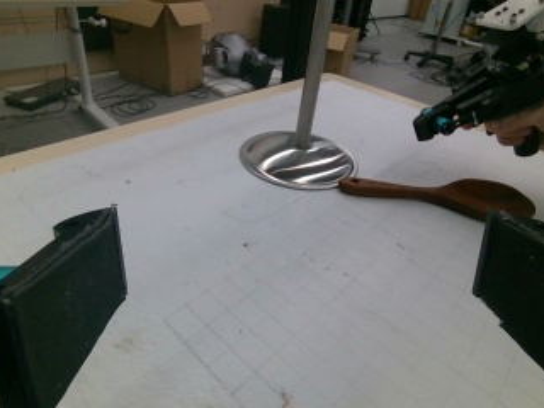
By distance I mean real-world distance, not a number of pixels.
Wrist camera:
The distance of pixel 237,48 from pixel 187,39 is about 45.7cm.
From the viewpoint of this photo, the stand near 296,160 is 45.9cm away.
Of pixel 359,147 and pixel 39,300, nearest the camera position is pixel 39,300.
